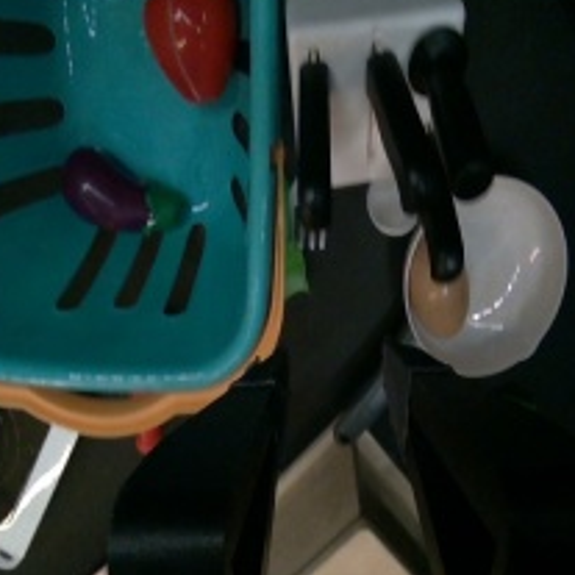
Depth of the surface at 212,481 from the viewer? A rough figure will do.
3 inches
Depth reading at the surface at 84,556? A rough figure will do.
18 inches
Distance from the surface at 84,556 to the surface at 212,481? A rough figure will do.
19 inches
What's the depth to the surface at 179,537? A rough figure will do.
3 inches
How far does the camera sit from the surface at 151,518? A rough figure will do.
3 inches
